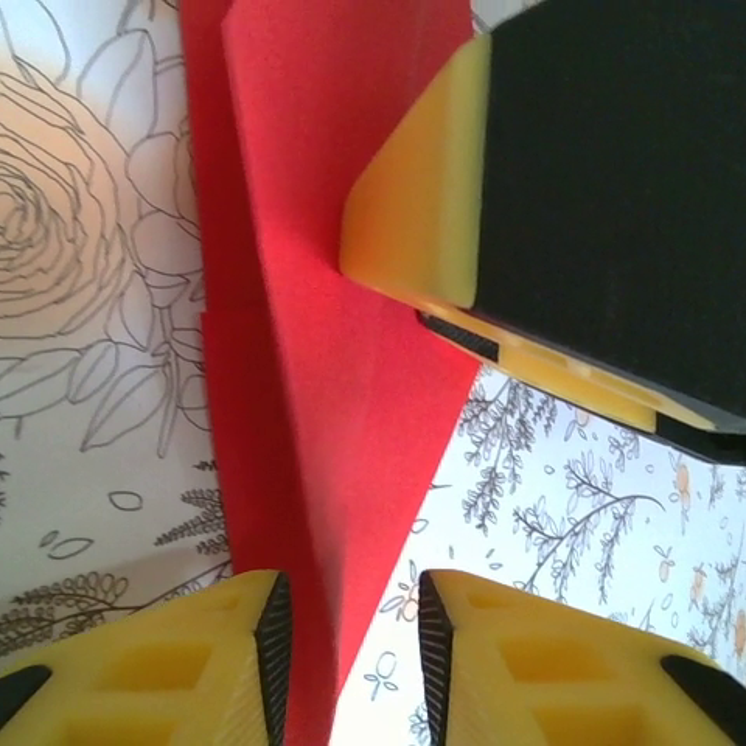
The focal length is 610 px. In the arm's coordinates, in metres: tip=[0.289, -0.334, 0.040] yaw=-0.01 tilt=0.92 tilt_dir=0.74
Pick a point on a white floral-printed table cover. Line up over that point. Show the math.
White floral-printed table cover: at (30, 477)
Going straight down, the gripper lands at: (285, 579)
Offset right in the picture ≈ -0.040 m
Offset up in the picture ≈ 0.019 m
Picture right, in the arm's axes = (cos(yaw), sin(yaw)) = (cos(-0.01), sin(-0.01)) = (1.000, -0.010)
Picture up, in the arm's axes = (-sin(yaw), cos(yaw)) = (0.010, 1.000)
Move = offset right × picture right + offset up × picture up = -0.040 × (1.000, -0.010) + 0.019 × (0.010, 1.000) = (-0.040, 0.019) m
Target = tip + move = (0.289, -0.334) + (-0.040, 0.019) = (0.249, -0.315) m
Length of the move = √((-0.040)² + 0.019²) = 0.044 m
Lined up before the move (within 0.02 m)? 0.044 ≥ 0.02, so no
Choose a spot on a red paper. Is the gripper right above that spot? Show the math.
Red paper: at (336, 397)
Going straight down, the gripper lands at: (285, 579)
Offset right in the picture ≈ 0.012 m
Offset up in the picture ≈ 0.032 m
Picture right, in the arm's axes = (cos(yaw), sin(yaw)) = (cos(-0.01), sin(-0.01)) = (1.000, -0.010)
Picture up, in the arm's axes = (-sin(yaw), cos(yaw)) = (0.010, 1.000)
Move = offset right × picture right + offset up × picture up = 0.012 × (1.000, -0.010) + 0.032 × (0.010, 1.000) = (0.012, 0.032) m
Target = tip + move = (0.289, -0.334) + (0.012, 0.032) = (0.301, -0.302) m
Length of the move = √(0.012² + 0.032²) = 0.034 m
Lined up (within 0.02 m)? 0.034 ≥ 0.02, so no
